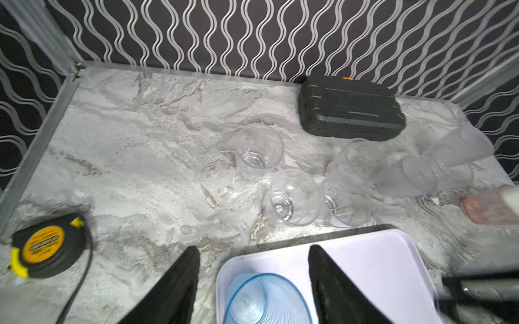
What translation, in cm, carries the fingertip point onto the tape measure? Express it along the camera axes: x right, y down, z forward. (-27.1, 6.5, 14.2)
